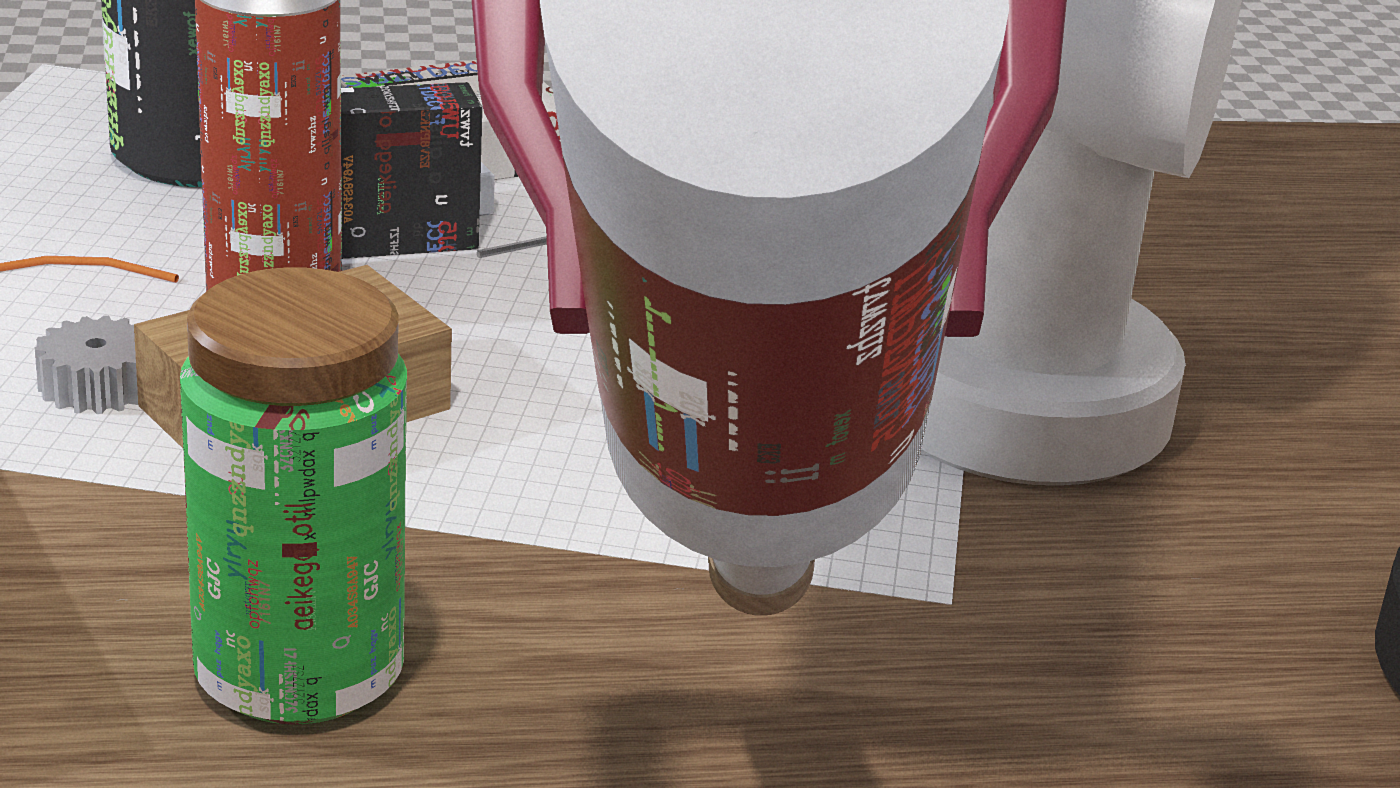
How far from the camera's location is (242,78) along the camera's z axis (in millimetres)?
840

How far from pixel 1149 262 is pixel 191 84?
0.420 meters

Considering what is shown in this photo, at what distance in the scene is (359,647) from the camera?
670mm

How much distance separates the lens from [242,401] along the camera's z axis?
0.627m

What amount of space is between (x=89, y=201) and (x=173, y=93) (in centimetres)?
5.9

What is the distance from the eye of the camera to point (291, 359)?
61.9 cm

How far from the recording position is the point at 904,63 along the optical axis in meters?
0.365

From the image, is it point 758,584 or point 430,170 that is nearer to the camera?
point 758,584

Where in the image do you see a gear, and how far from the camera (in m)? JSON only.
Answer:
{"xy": [88, 365], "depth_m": 0.822}

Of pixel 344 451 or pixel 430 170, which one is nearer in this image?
pixel 344 451

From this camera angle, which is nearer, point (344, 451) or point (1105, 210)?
point (344, 451)

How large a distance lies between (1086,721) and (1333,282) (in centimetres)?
36.1

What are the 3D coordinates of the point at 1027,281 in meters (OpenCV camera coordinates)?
(0.117, -0.040, 0.816)

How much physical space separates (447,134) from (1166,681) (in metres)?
0.379

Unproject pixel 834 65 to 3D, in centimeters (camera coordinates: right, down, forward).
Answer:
(2.1, -5.2, 36.5)

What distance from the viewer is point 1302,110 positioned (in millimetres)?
2874

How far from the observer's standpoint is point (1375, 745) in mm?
711

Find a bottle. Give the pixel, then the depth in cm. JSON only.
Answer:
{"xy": [769, 255], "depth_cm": 37.6}

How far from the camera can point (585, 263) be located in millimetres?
431
